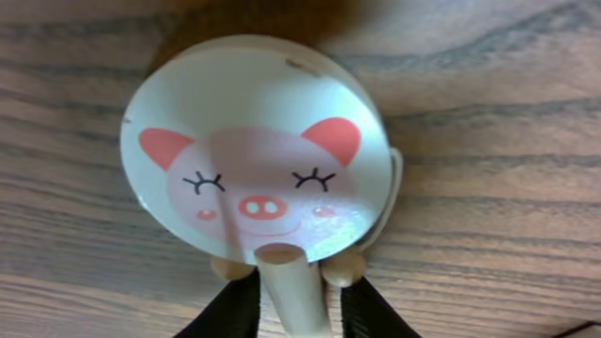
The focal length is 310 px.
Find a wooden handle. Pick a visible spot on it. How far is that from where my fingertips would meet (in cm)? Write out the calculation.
Where the fingertips would meet: at (300, 278), depth: about 9.5 cm
Wooden handle: at (291, 278), depth: about 7.7 cm
Forward = object depth - fingertip depth = 7.7 - 9.5 = -1.8 cm
Right of the fingertips: about -0.2 cm
Down from the fingertips: about -0.6 cm
Straight-line distance = sqrt(forward^2 + right^2 + down^2) = sqrt((-1.8)^2 + (-0.2)^2 + (-0.6)^2) = 1.9 cm
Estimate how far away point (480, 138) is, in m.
0.063
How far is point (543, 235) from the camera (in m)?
0.084
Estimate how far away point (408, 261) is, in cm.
9.3
